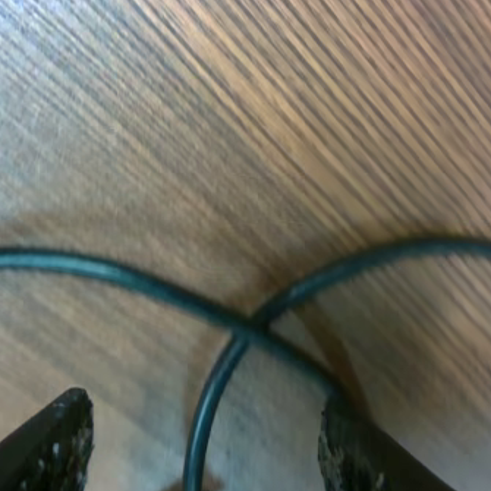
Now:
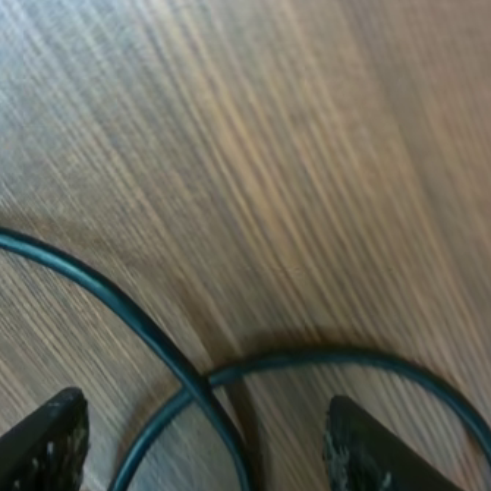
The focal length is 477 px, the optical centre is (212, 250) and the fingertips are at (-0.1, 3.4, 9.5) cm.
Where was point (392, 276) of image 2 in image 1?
[421, 143]
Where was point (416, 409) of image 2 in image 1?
[486, 285]
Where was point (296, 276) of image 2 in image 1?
[315, 174]
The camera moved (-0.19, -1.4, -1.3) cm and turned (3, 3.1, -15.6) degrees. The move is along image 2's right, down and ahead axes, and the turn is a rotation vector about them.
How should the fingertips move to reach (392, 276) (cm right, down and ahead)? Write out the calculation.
In image 1: (421, 143)
Lens distortion: small
Corrected for the turn = (421, 143) rotated by (-3, -3.1, 15.6) degrees = (407, 225)
Shift in y = 225 - 276 = -51 px
Pixels from centre = 225 - 250 = -25 px
Depth = (focal length * move down - pixels from centre * move ahead) / shift = (477 * (-1.4) - (-25) * (-1.3)) / (-51) = (-667.8 - 32.5) / (-51) = -700.3 / (-51) = 13.7 cm
Right of the camera = (x - centre x) * depth / focal length = (392 - 212) * 13.7 / 477 = 5.2 cm
Down from the camera = (y - centre y) * depth / focal length = (276 - 250) * 13.7 / 477 = 0.7 cm
From the fingertips = (right, down, depth) - fingertips = (5.2, 0.7, 13.7) - (-0.1, 3.4, 9.5) = (5.3, -2.7, 4.2) cm
Would closing now pinch that exact spot? no
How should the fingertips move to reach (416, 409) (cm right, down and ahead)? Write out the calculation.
In image 1: (486, 285)
Lens distortion: small
Corrected for the turn = (486, 285) rotated by (-3, -3.1, 15.6) degrees = (433, 376)
Shift in y = 376 - 409 = -33 px
Pixels from centre = 376 - 250 = 126 px
Depth = (focal length * move down - pixels from centre * move ahead) / shift = (477 * (-1.4) - 126 * (-1.3)) / (-33) = (-667.8 - (-163.8)) / (-33) = -504 / (-33) = 15.3 cm
Right of the camera = (x - centre x) * depth / focal length = (416 - 212) * 15.3 / 477 = 6.5 cm
Down from the camera = (y - centre y) * depth / focal length = (409 - 250) * 15.3 / 477 = 5.1 cm
From the fingertips = (right, down, depth) - fingertips = (6.5, 5.1, 15.3) - (-0.1, 3.4, 9.5) = (6.6, 1.7, 5.8) cm
Would closing now pinch that exact spot? no
